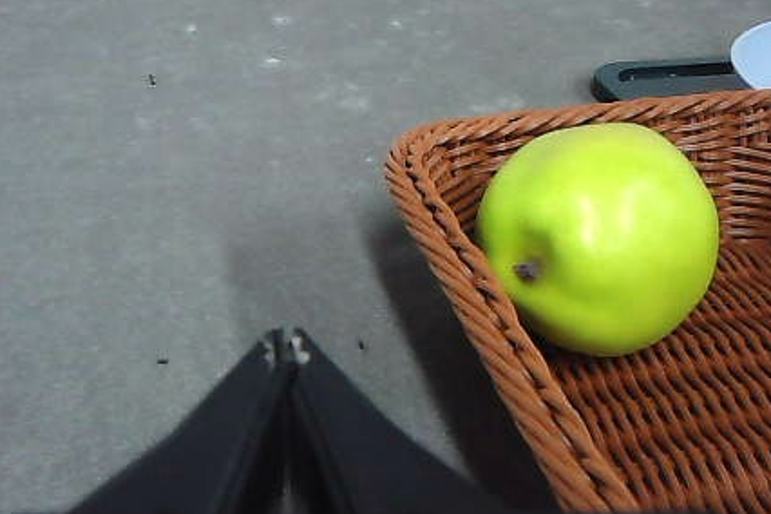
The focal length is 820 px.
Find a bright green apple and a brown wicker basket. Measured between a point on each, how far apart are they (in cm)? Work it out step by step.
Bright green apple: pixel (598, 234), depth ≈ 23.9 cm
Brown wicker basket: pixel (489, 301), depth ≈ 22.5 cm
Offset in the image plane ≈ 3.9 cm
Depth offset = 23.9 - 22.5 = 1.4 cm
Total distance = √(offset in the image plane² + depth offset²) = √(3.9² + 1.4²) = 4.1 cm
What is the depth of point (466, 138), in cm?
30.7
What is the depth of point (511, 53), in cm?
51.6
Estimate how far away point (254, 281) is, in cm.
33.4
